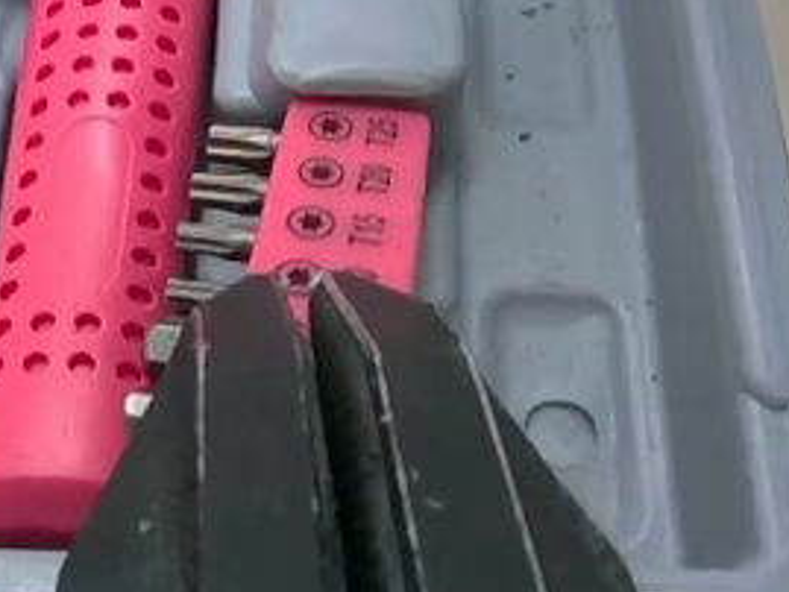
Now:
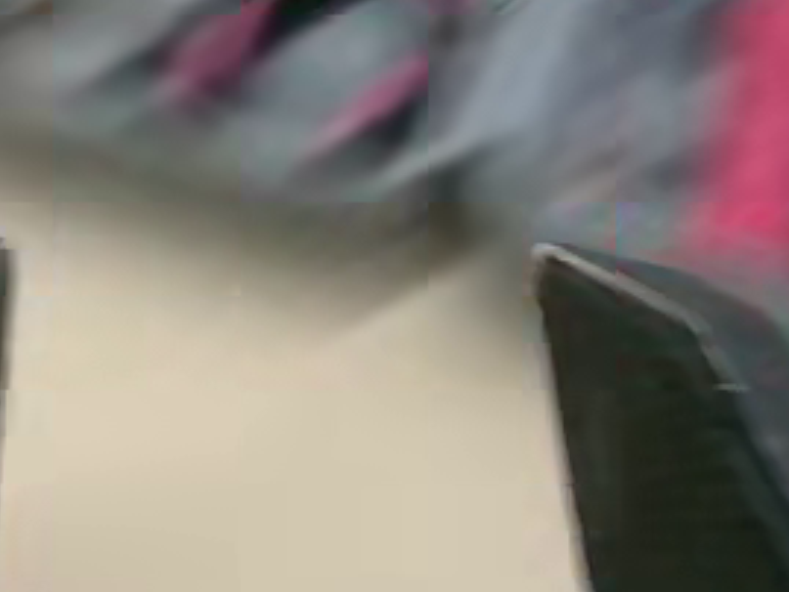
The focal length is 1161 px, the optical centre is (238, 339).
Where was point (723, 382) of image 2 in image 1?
on the gripper
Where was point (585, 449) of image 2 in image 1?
on the gripper
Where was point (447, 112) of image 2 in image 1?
out of view
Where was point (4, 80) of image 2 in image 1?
out of view
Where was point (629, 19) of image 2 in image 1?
out of view
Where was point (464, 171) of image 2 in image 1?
out of view
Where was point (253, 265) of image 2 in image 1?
out of view
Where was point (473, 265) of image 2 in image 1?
out of view
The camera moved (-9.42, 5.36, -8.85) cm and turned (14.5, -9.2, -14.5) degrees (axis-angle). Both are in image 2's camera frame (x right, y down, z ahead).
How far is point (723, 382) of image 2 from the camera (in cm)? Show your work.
Same point in image 1: it moves with the camera, so can't triangulate
Estimated depth ≈ 6.9 cm
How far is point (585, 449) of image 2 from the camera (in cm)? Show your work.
Same point in image 1: it moves with the camera, so can't triangulate
Estimated depth ≈ 9.2 cm
